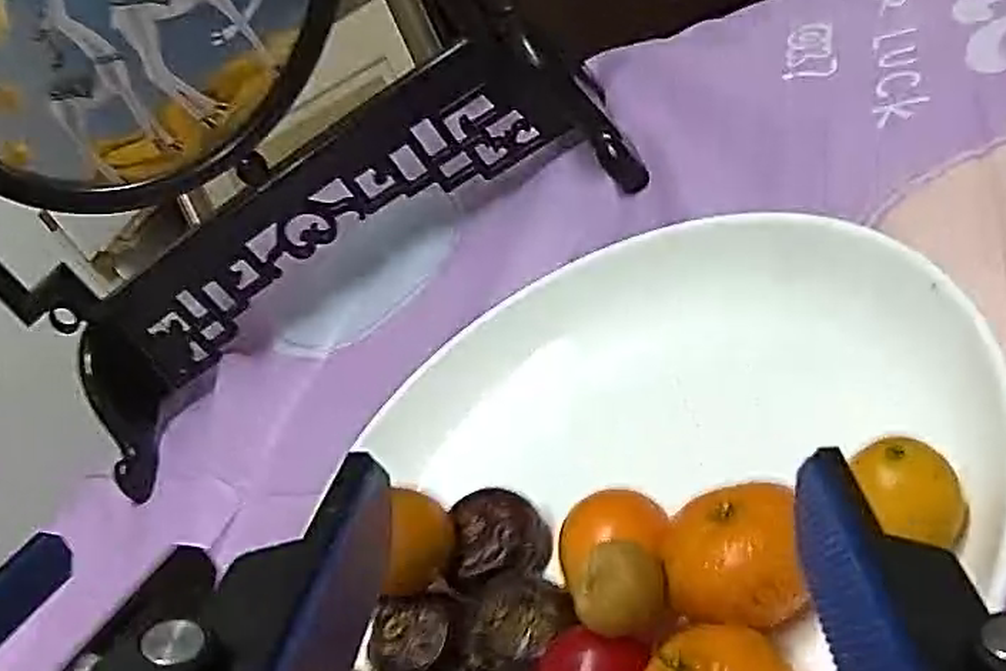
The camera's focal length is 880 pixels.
Within the camera frame, is the plate @ (685, 361) situated up or down from the small tan-yellow round fruit @ (908, 484)?
Answer: up
From this view, does the small tan round fruit @ (622, 587) appear narrower than 0.4 in?
Answer: no
Answer up or down. In the frame, which way is the plate @ (685, 361) from the small tan round fruit @ (622, 587)?
Answer: up
In the picture, is the small tan-yellow round fruit @ (908, 484) further left or further right than the plate @ (685, 361)?
Answer: right
would the plate @ (685, 361) travel farther from the camera or closer to it on its way to the small tan-yellow round fruit @ (908, 484)?
Answer: closer
For the small tan round fruit @ (622, 587), the stationary target, which direction must the small tan-yellow round fruit @ (908, 484) be moved horizontally in the image?
Answer: left
